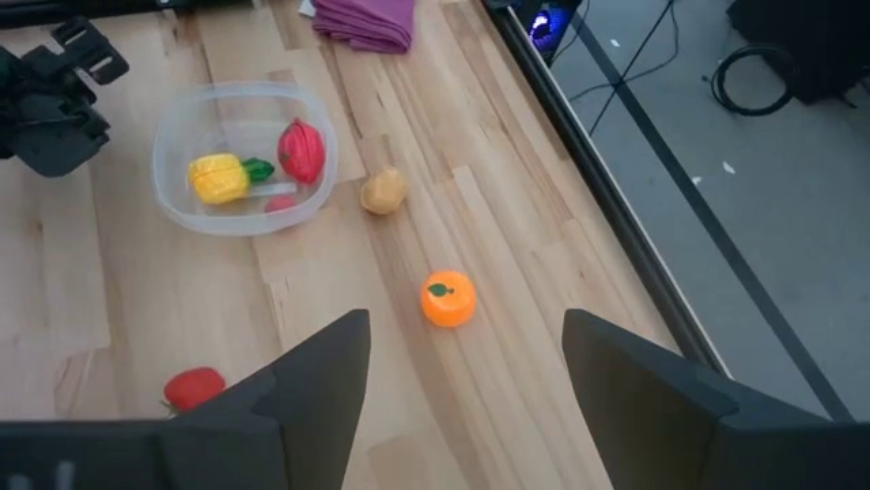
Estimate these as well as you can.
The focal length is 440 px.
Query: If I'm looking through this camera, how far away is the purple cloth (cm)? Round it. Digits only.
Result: 56
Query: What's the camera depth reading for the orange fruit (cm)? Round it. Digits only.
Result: 41
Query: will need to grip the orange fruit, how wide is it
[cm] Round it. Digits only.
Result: 5
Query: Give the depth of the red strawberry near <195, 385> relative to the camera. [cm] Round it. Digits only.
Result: 37
